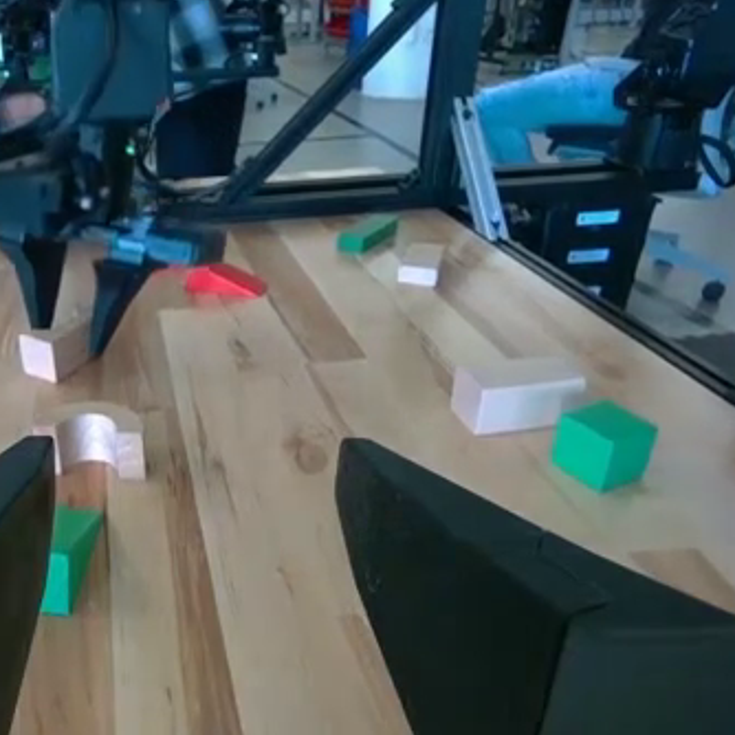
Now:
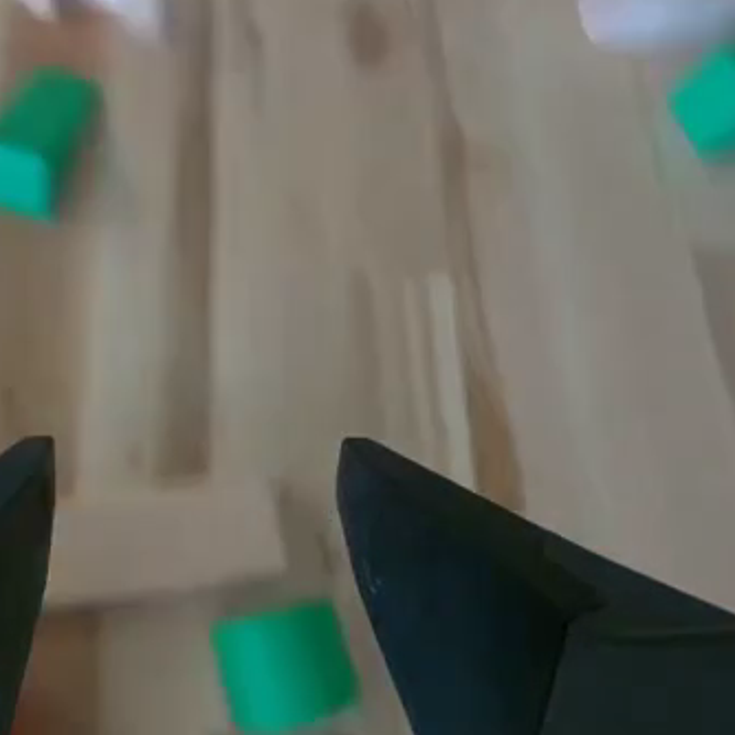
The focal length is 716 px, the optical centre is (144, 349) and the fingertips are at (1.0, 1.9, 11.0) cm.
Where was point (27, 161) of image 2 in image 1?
[57, 559]
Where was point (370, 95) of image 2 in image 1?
[317, 493]
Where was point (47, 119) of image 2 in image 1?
[69, 532]
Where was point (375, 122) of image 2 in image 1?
[329, 508]
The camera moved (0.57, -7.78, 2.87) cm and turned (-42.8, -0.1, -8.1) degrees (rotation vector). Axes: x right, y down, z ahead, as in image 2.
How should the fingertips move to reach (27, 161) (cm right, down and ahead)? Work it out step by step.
Same point in image 1: (57, 559)
Lens distortion: small
With the camera's turn undone = (57, 559) rotated by (42.8, 0.1, 8.1) degrees = (62, -22)
Parallax in y = -22 - 161 = -183 px
Pixels from centre = -22 - 349 = -371 px
Depth = (focal length · move down - pixels from centre · move ahead) / parallax = (716 · (-7.78) - (-371) · 2.87) / (-183) = (-5570.48 - (-1064.77)) / (-183) = -4505.71 / (-183) = 24.6 cm
Right of the camera = (x - centre x) · depth / focal length = (27 - 144) · 24.6 / 716 = -4.0 cm
Down from the camera = (y - centre y) · depth / focal length = (161 - 349) · 24.6 / 716 = -6.5 cm
Offset = (right, down, depth) - fingertips = (-4.0, -6.5, 24.6) - (1.0, 1.9, 11.0) = (-5.0, -8.4, 13.6) cm
Would closing now pinch that exact spot? no
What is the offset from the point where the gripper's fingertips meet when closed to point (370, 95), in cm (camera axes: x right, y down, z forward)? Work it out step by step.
Same point in image 1: (317, 493)
Lens distortion: small
With the camera's turn undone = (317, 493) rotated by (42.8, 0.1, 8.1) degrees = (360, -57)
Parallax in y = -57 - 95 = -152 px
Pixels from centre = -57 - 349 = -406 px
Depth = (focal length · move down - pixels from centre · move ahead) / parallax = (716 · (-7.78) - (-406) · 2.87) / (-152) = (-5570.48 - (-1165.22)) / (-152) = -4405.26 / (-152) = 29.0 cm
Right of the camera = (x - centre x) · depth / focal length = (370 - 144) · 29.0 / 716 = 9.2 cm
Down from the camera = (y - centre y) · depth / focal length = (95 - 349) · 29.0 / 716 = -10.3 cm
Offset = (right, down, depth) - fingertips = (9.2, -10.3, 29.0) - (1.0, 1.9, 11.0) = (8.2, -12.2, 18.0) cm
Would closing now pinch that exact spot? no
